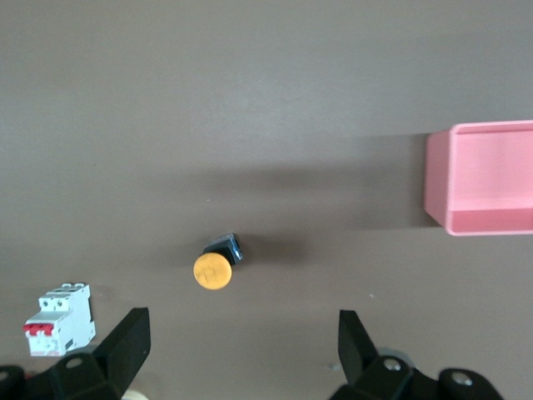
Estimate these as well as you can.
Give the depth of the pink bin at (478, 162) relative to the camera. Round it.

Approximately 37 cm.

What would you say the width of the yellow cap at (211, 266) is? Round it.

Best guess: 4 cm.

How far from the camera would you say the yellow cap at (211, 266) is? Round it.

It's 33 cm away.

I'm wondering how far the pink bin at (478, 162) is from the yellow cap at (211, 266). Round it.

That's roughly 32 cm.

